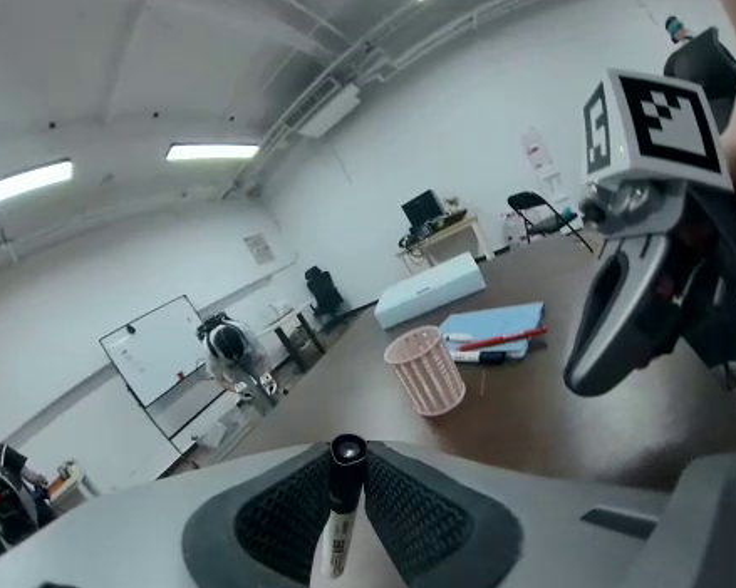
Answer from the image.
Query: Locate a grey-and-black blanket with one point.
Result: I don't see any grey-and-black blanket in this image.
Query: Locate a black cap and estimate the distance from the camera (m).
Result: (344,468), 0.1 m
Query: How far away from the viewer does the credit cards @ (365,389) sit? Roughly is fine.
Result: This photo doesn't show any credit cards.
